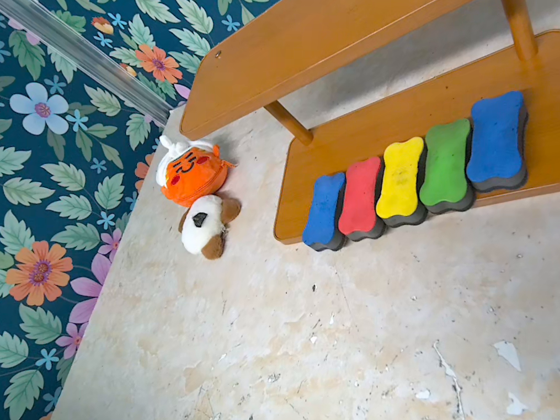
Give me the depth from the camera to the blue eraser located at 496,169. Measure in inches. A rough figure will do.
10 inches

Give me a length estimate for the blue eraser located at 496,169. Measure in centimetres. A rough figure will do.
7 centimetres

